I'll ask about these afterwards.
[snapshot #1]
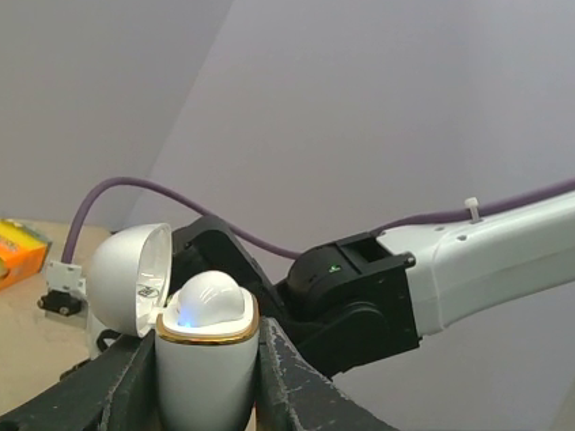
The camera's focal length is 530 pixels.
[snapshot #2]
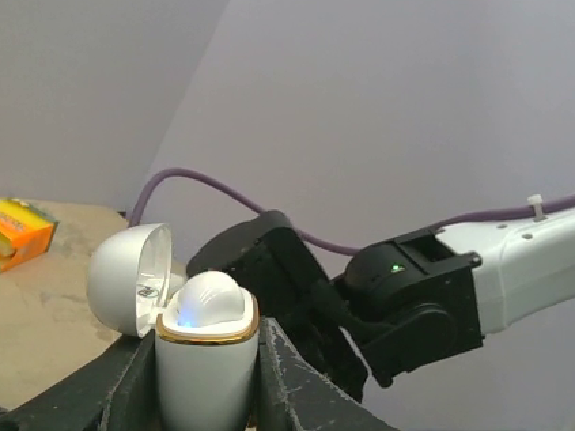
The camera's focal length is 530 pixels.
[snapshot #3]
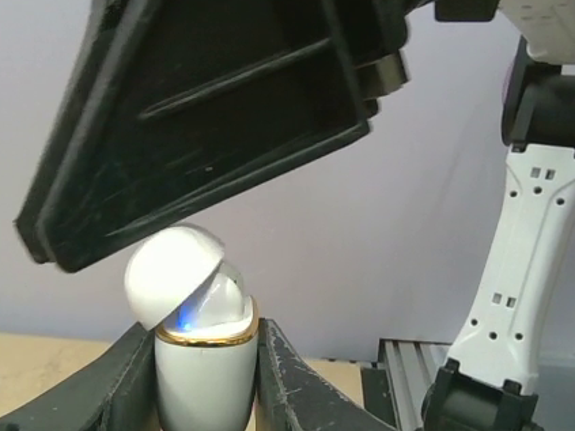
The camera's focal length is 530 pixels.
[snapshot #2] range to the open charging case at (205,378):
10.4 cm
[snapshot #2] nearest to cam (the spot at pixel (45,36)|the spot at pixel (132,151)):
the spot at pixel (45,36)
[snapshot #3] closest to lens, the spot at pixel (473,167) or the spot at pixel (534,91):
the spot at pixel (534,91)
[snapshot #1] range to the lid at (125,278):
10.6 cm
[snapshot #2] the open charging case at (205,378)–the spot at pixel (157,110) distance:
89.5 cm
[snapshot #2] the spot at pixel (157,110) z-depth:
94.3 cm
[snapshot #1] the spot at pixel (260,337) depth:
12.2 cm
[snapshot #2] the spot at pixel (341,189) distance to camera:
83.4 cm
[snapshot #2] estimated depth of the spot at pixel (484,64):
74.8 cm
